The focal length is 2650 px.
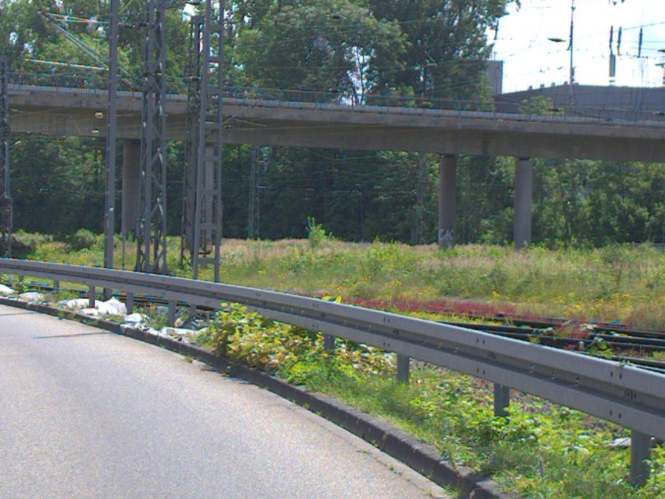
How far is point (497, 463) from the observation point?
1556cm

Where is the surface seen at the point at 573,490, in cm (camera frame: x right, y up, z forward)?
(122, -121, 1343)

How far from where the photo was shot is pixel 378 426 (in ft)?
64.1

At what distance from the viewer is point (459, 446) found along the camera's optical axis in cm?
1684

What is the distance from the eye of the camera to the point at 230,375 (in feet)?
85.2

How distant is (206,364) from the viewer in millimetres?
28094

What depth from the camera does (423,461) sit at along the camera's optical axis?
1711 centimetres

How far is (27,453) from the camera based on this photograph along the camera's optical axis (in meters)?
17.5

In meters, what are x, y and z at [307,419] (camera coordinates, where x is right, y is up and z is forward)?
(-0.19, -1.30, 20.50)

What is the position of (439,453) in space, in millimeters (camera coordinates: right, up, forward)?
(668, -1268, 16635)

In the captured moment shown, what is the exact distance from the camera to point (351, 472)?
1641 cm

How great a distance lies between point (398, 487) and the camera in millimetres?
15449
